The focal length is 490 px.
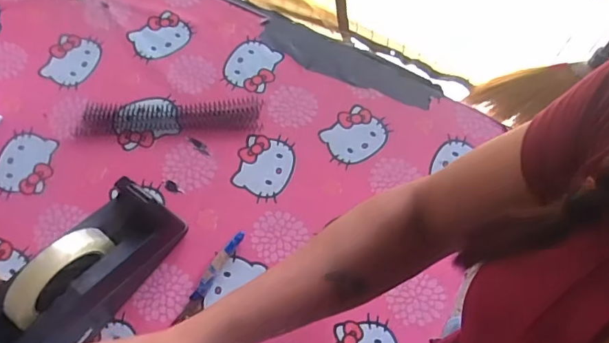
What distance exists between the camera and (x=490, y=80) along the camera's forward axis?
4.946 feet

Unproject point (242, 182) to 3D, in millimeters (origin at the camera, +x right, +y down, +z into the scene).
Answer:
(-79, 13, 630)

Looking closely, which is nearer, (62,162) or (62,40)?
(62,162)

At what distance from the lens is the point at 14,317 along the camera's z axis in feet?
1.544

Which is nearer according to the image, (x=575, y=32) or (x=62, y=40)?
(x=62, y=40)

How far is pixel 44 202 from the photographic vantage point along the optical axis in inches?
24.54

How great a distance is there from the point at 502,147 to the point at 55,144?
0.556 metres

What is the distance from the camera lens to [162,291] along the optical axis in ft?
1.896

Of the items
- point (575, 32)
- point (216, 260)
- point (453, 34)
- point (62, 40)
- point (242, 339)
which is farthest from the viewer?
point (453, 34)

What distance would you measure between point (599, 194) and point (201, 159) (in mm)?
494

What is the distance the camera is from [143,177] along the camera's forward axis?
63.3 centimetres

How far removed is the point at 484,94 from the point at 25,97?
1.296 metres

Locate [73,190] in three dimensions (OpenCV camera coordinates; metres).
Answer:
(-0.291, 0.022, 0.630)

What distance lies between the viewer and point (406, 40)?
157.6 cm

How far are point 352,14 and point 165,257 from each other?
124.1cm

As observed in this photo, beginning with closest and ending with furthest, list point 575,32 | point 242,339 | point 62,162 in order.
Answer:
point 242,339, point 62,162, point 575,32

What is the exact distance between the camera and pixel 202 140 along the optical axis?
2.136 feet

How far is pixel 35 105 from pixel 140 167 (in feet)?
0.602

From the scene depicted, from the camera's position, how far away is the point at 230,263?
1.930 ft

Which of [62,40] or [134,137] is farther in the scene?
[62,40]

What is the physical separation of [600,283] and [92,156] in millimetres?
592

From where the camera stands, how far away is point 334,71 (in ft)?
2.279

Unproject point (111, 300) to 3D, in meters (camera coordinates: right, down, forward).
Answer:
(-0.218, 0.145, 0.570)
